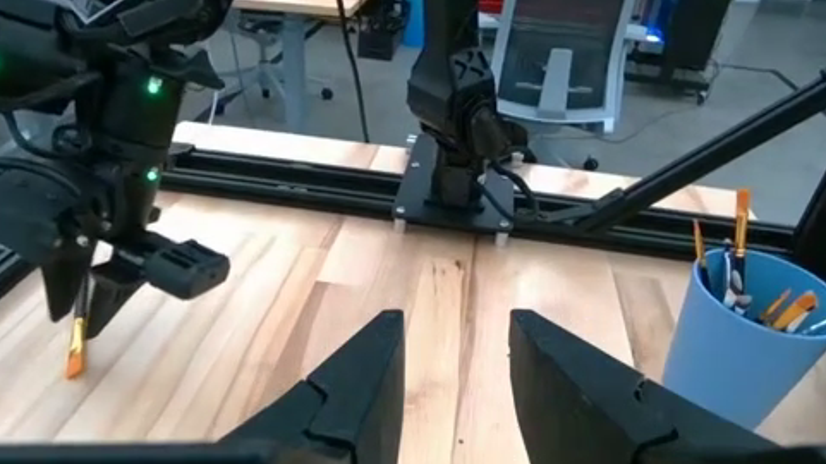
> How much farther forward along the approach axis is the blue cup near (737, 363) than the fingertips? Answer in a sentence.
The approach-axis offset between the TCP and the blue cup near (737, 363) is 18.7 cm.
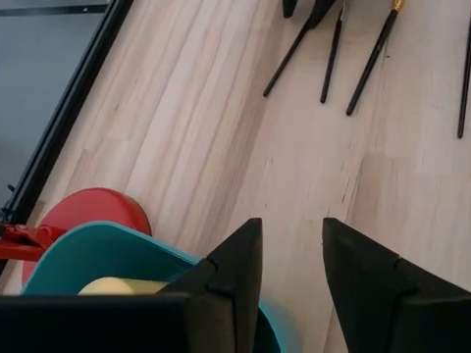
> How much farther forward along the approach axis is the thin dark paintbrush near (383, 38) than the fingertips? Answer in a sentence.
The approach-axis offset between the TCP and the thin dark paintbrush near (383, 38) is 26.4 cm.
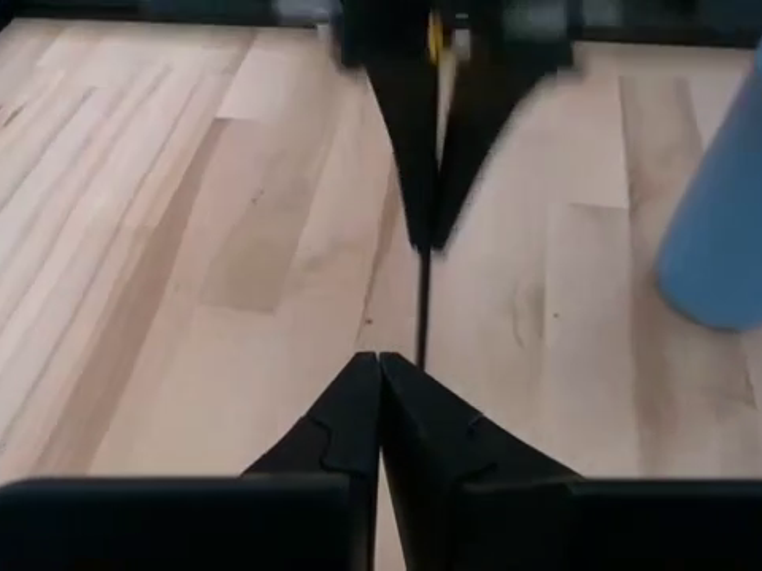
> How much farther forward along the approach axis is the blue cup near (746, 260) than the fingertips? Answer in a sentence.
The approach-axis offset between the TCP and the blue cup near (746, 260) is 10.4 cm.
